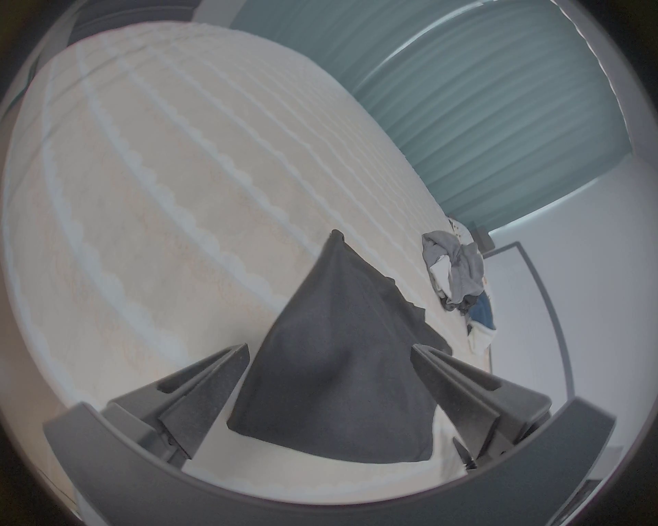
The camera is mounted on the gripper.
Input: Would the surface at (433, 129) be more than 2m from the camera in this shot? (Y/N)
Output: N
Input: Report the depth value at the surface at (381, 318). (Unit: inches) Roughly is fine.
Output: 8
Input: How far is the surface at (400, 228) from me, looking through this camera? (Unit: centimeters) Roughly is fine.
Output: 39
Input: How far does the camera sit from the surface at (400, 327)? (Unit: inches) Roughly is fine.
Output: 9
